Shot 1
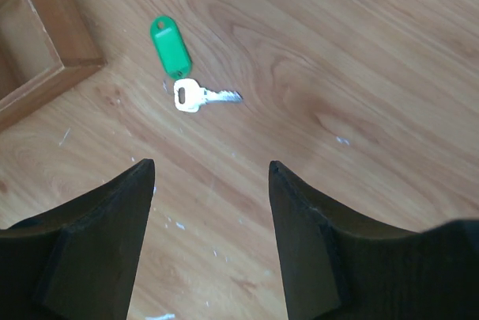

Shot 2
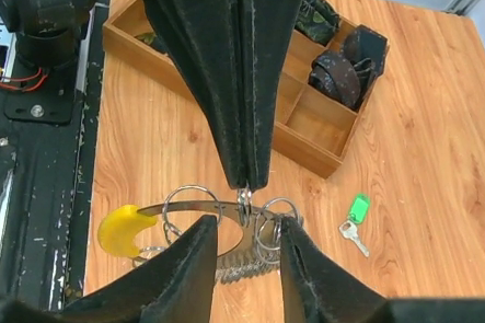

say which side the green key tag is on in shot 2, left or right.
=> right
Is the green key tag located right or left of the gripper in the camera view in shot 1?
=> left
